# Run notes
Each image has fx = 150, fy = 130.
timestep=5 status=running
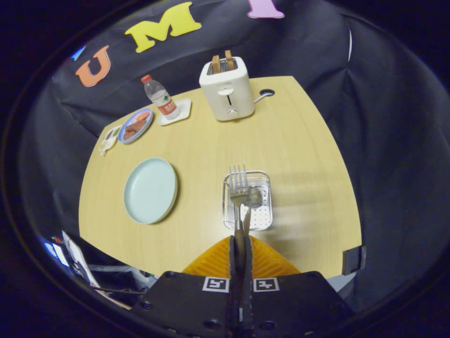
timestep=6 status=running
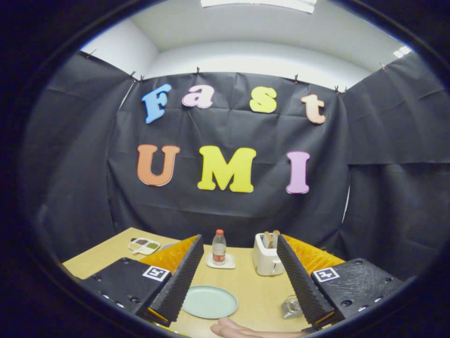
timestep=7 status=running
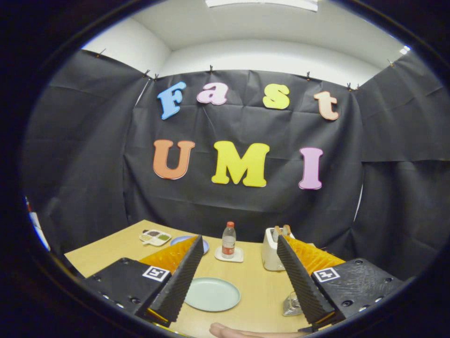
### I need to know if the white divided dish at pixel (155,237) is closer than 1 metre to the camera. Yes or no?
Yes

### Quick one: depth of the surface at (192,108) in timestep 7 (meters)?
1.042 metres

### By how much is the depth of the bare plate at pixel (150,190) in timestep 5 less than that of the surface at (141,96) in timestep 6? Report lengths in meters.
0.637 metres

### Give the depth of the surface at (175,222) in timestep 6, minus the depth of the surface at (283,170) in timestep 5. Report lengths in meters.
0.598 metres

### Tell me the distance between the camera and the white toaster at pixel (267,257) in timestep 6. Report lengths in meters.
0.468 metres

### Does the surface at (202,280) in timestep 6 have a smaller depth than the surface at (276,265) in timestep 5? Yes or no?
No

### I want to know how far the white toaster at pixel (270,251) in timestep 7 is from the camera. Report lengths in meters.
0.494 metres

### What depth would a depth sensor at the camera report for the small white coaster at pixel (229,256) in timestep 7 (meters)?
0.601 metres

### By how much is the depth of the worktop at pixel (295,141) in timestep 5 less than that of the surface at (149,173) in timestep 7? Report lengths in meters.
0.684 metres

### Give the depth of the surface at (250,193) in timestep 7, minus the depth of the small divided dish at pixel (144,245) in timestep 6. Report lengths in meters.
0.288 metres

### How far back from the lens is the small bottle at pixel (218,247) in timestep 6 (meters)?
0.566 metres

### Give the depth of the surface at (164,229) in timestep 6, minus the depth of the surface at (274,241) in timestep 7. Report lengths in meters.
0.379 metres

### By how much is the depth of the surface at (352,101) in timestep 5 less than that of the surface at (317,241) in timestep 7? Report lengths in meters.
0.300 metres

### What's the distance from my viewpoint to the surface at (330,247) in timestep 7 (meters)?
0.753 metres

